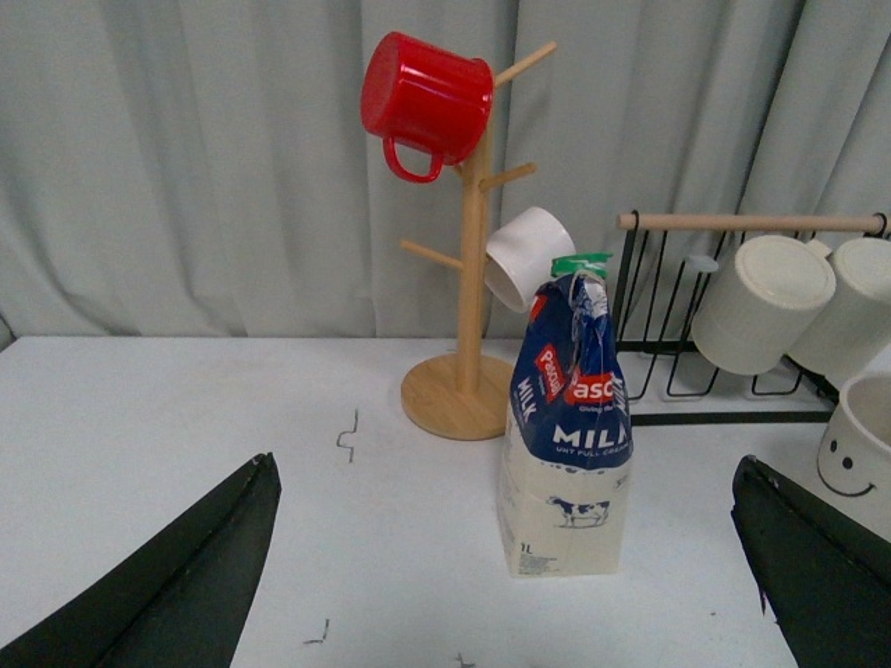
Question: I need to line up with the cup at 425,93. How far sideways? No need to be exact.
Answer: 21 millimeters left.

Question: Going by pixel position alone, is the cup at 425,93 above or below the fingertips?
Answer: Above.

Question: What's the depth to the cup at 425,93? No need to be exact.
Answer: 357 millimeters.

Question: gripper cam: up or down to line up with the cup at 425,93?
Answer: Up.

